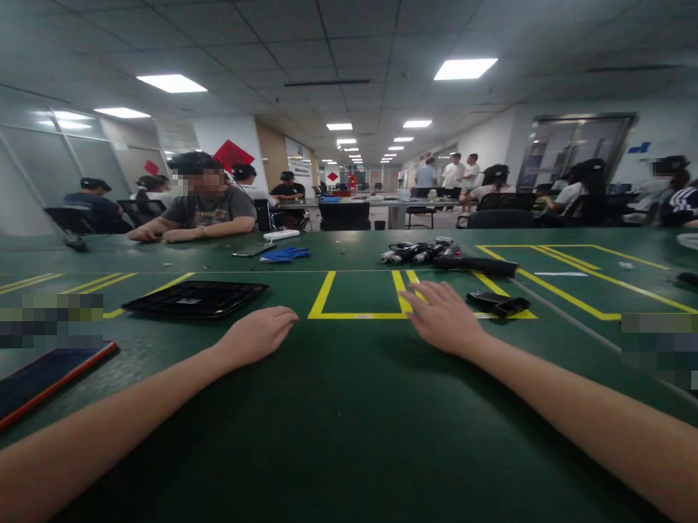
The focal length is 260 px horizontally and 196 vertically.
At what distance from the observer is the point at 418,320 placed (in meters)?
0.370

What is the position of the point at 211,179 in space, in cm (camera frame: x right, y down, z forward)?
(-69.7, -55.3, 131.7)

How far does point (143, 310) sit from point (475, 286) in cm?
69.5

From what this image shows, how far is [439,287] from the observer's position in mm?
393

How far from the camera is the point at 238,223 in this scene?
129.2 centimetres

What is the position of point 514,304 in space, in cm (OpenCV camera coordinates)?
(29.1, 9.9, 44.6)

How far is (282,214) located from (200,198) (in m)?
1.729

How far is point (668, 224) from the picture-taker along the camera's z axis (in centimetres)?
156.5

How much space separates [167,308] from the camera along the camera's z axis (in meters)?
0.505

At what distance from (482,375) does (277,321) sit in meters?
0.284

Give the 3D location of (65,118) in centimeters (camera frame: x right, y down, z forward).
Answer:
(-528.8, -354.3, 486.4)

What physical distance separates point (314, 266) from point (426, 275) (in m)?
0.315

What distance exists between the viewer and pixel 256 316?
37.3cm

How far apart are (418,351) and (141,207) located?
3561 mm

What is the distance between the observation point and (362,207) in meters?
2.153

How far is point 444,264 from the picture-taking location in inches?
27.02

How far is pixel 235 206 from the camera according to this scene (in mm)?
1414

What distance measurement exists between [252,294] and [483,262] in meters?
0.557
